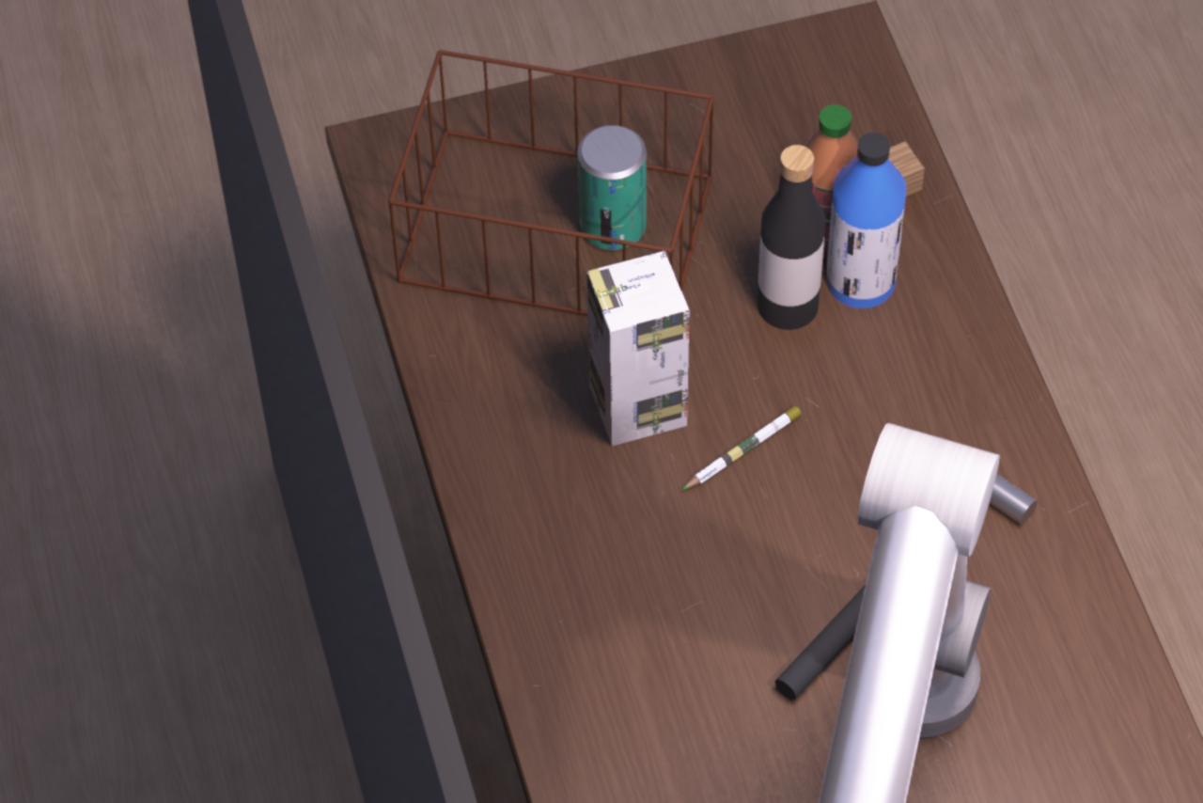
<question>How far is the box near (638, 347) from where the picture was taken? Tell me briefly.</question>
<answer>Somewhere near 2.84 m.</answer>
<question>What's the z-distance of the bottle near (791, 246) from the camera? Tell me briefly.</question>
<answer>Approximately 2.92 m.</answer>
<question>Any idea how far the box near (638, 347) is from the bottle near (791, 246)? Tell me briefly.</question>
<answer>About 0.19 m.</answer>
<question>How far apart, point to point, are the pencil near (744, 447) and the point at (523, 155)? Tell me briefly.</question>
<answer>Around 0.42 m.</answer>
